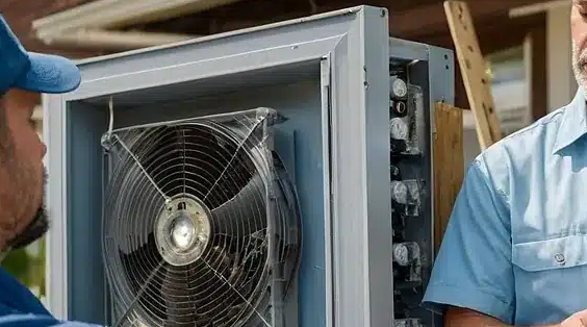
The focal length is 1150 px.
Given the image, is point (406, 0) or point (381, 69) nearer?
point (381, 69)

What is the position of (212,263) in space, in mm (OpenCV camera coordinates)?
(-157, 196, 2266)

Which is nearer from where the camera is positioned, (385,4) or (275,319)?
(275,319)

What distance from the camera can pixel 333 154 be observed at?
2.01 metres

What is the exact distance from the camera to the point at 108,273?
253 cm

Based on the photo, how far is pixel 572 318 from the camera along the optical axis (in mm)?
1763

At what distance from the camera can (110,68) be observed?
2.47 metres

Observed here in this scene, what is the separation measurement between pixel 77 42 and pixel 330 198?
517cm

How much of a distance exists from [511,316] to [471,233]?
16cm

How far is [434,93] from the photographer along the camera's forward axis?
2087mm

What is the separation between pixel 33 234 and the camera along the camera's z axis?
1.32m

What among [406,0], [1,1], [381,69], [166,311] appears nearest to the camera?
[381,69]

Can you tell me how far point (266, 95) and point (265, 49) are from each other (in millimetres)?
207

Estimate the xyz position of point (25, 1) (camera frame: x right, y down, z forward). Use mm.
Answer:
(-1874, -1133, 8130)

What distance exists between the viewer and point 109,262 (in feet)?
8.29

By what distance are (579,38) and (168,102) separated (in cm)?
92

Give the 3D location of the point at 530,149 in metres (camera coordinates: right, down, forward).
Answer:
(0.43, -0.03, 2.08)

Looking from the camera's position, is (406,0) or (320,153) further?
(406,0)

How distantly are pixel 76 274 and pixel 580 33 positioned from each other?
1.23 metres

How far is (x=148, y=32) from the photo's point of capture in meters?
6.85

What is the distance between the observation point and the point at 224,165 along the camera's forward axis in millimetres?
2271

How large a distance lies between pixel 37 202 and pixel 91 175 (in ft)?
4.44

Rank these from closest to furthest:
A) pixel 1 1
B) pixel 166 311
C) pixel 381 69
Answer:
pixel 381 69, pixel 166 311, pixel 1 1
